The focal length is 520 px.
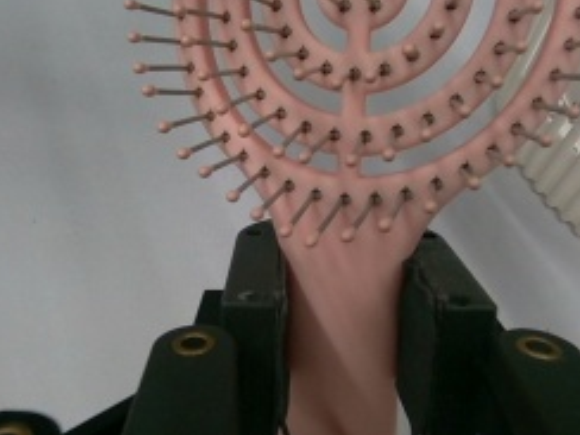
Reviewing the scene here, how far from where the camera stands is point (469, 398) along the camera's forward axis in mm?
73

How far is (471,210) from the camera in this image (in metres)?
0.206

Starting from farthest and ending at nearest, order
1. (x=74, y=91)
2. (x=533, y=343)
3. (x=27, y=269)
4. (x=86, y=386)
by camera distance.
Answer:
(x=74, y=91) → (x=27, y=269) → (x=86, y=386) → (x=533, y=343)

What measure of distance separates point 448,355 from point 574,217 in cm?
15.2

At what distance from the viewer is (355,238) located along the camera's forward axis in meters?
0.075

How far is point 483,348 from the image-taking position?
0.232 ft

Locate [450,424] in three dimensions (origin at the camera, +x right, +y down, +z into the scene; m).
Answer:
(0.023, 0.030, 0.074)

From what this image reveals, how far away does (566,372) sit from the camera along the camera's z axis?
0.063 meters

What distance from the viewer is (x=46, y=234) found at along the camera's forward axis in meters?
0.189

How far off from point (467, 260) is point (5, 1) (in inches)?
9.91

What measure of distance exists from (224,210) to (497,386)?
145 mm

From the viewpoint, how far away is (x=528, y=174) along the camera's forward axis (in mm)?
209

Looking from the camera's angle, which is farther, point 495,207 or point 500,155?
point 495,207

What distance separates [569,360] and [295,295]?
3.9 cm

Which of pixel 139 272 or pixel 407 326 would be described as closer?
pixel 407 326

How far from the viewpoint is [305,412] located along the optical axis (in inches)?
3.35

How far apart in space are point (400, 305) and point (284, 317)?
0.065 ft

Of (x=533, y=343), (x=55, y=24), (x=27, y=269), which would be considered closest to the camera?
(x=533, y=343)

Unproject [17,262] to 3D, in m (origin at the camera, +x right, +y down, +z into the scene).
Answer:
(-0.097, 0.016, 0.183)

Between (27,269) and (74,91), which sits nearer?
(27,269)

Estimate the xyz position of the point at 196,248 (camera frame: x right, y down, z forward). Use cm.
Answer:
(-3.5, 1.1, 19.0)

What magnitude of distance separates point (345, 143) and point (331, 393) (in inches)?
1.59

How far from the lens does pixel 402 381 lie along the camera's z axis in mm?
83
